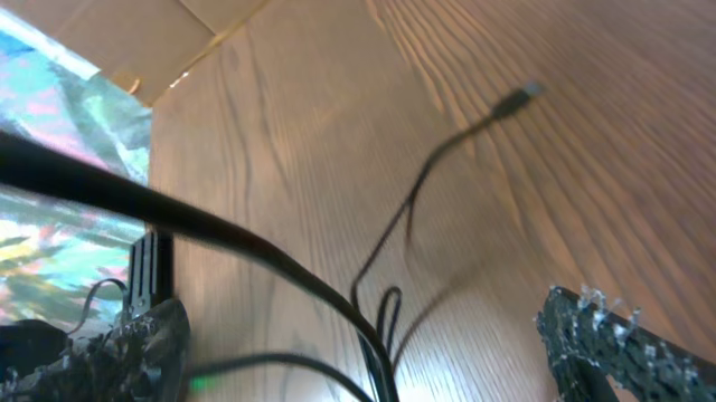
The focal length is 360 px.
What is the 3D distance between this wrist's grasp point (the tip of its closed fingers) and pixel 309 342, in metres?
0.25

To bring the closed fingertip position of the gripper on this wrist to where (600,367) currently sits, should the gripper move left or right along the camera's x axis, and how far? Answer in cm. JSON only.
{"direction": "right", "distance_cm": 4.5}

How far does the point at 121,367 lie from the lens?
7.2cm

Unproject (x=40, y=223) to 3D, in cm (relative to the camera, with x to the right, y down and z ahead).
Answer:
(-85.2, 6.7, 97.5)

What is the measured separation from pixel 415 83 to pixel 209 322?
0.34 m

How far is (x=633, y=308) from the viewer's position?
0.21 metres

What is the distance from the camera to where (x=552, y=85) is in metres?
0.30

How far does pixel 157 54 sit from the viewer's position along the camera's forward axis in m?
0.67

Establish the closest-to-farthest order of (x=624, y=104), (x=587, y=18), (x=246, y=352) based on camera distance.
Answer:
(x=624, y=104), (x=587, y=18), (x=246, y=352)

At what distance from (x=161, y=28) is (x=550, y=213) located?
69.5 centimetres

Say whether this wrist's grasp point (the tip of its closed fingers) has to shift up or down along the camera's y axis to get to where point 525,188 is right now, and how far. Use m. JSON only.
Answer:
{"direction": "up", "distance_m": 0.043}

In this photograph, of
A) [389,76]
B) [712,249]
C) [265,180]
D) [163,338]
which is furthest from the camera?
[265,180]

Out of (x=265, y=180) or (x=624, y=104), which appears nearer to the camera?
(x=624, y=104)

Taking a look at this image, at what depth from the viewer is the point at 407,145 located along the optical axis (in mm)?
349

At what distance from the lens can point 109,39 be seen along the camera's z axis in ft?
2.07

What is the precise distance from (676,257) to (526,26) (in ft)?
0.76

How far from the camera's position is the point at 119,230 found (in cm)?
106.5

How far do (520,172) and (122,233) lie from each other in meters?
1.15

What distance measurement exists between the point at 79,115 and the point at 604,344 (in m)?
0.94

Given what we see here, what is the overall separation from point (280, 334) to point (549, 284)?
9.22 inches

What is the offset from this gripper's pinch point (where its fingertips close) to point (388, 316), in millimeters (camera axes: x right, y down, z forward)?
(28, 59, 196)

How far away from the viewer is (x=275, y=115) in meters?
0.48

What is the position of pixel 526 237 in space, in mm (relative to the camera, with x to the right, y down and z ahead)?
(124, 27, 260)

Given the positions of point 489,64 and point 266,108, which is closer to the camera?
point 489,64

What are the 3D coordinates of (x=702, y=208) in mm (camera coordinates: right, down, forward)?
(208, 5, 215)

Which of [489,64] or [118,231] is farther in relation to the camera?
[118,231]

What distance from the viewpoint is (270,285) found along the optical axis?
0.37 metres
